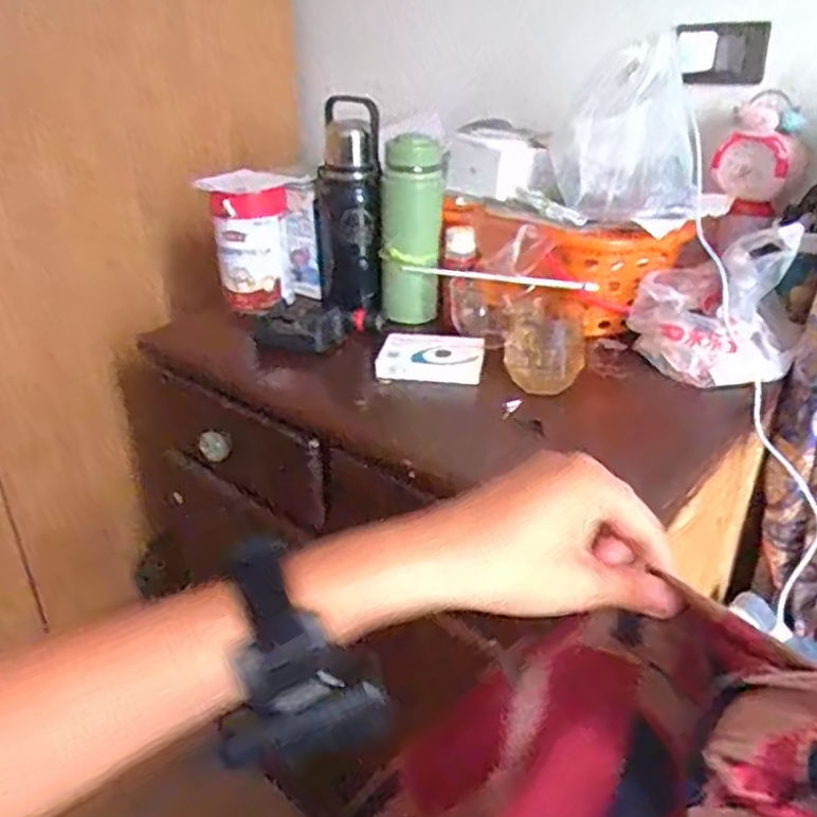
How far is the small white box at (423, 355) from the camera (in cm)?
87.3
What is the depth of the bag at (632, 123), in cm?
86.7
